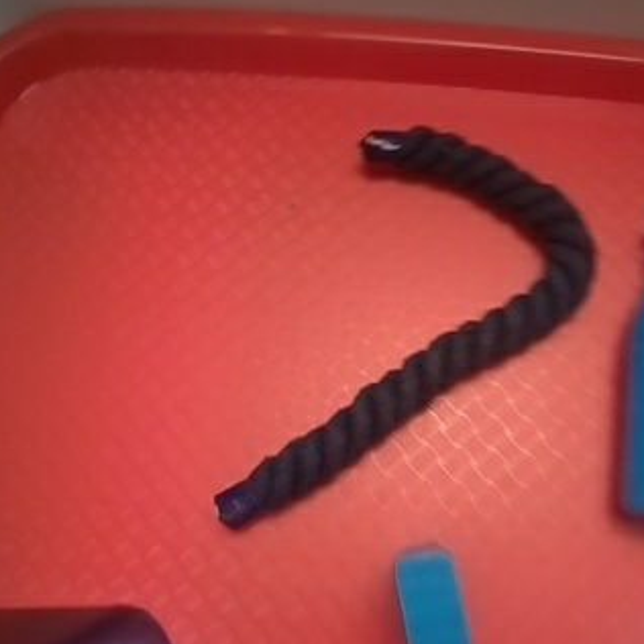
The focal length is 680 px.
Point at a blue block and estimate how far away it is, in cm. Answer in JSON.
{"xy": [437, 614], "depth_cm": 17.3}
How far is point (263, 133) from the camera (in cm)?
26.5
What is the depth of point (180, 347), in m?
0.25
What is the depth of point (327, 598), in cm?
22.9
